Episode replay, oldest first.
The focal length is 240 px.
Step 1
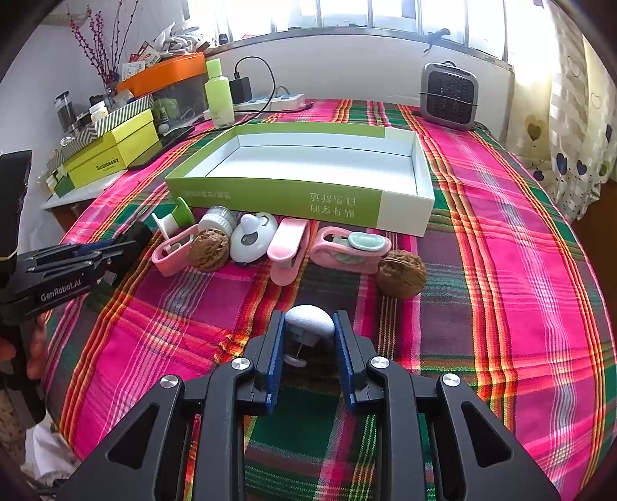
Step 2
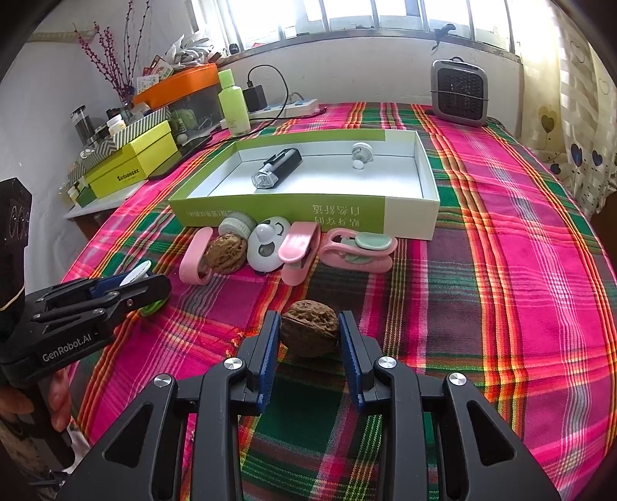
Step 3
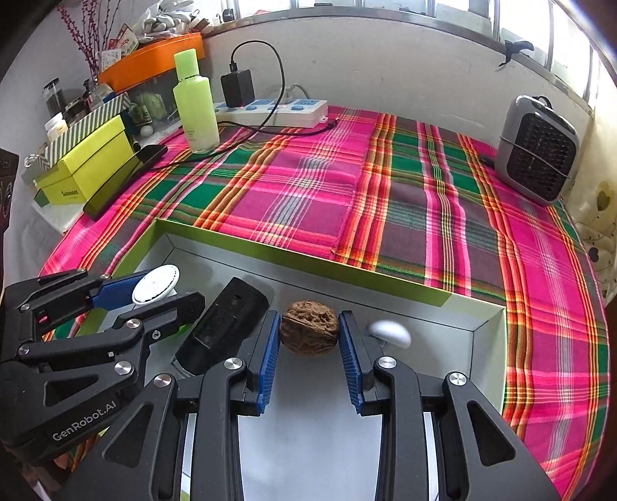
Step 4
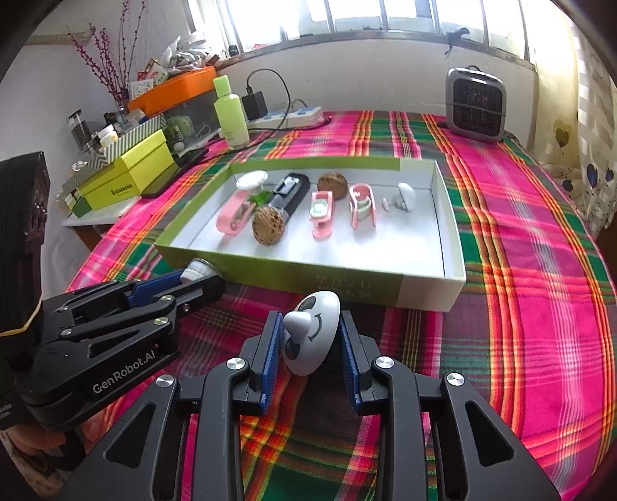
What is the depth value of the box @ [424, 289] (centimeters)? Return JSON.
{"answer_cm": 12.3}

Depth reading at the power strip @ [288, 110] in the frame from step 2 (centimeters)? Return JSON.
{"answer_cm": 46.4}

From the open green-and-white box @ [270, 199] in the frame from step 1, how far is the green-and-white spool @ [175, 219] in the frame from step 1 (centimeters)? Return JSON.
{"answer_cm": 8.2}

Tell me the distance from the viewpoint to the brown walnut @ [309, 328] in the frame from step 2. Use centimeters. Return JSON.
{"answer_cm": 10.9}

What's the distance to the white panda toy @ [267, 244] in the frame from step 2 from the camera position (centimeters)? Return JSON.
{"answer_cm": 16.2}

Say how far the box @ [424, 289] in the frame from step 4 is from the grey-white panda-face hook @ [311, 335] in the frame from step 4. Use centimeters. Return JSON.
{"answer_cm": 7.0}

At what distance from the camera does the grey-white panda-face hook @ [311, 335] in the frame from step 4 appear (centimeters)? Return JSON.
{"answer_cm": 10.4}

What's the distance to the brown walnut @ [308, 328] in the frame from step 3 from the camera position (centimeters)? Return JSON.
{"answer_cm": 11.0}

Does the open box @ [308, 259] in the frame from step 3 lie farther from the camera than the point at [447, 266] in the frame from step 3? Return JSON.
{"answer": false}

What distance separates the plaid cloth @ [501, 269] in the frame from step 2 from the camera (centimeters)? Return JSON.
{"answer_cm": 12.8}

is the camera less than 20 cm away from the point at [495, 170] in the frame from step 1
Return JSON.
{"answer": false}

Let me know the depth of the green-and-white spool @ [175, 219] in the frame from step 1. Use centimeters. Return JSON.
{"answer_cm": 17.5}

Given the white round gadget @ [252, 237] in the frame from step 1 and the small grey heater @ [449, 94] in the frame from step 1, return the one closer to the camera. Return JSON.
{"answer": "white round gadget"}

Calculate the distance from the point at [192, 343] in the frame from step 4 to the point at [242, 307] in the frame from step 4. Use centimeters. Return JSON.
{"answer_cm": 4.8}

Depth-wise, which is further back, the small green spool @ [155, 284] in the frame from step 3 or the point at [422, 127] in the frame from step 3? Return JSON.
{"answer": "point at [422, 127] in the frame from step 3"}

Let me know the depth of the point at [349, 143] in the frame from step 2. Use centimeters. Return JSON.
{"answer_cm": 25.9}

